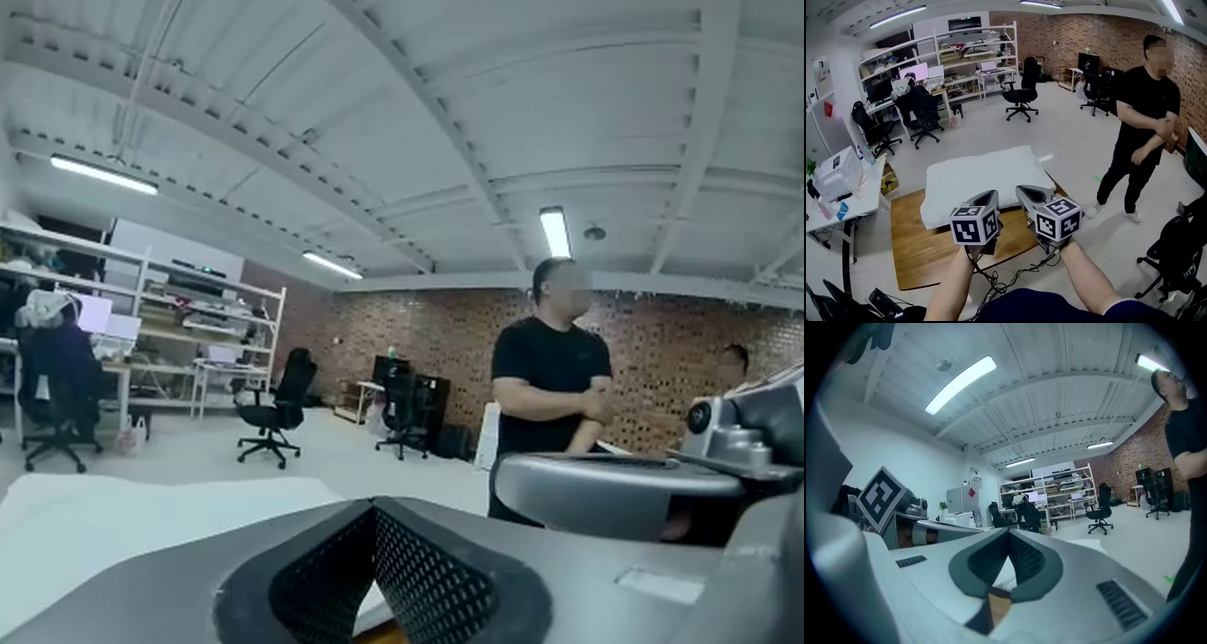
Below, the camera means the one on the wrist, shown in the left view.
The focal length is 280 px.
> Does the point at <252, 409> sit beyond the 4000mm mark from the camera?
Nope.
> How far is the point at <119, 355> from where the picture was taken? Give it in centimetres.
~160.9cm.
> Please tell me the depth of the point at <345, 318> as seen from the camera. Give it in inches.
~211.3in.
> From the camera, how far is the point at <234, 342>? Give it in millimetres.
~3282mm.
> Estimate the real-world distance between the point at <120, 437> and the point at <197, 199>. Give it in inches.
~114.3in.
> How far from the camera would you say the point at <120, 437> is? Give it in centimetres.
~141.8cm.
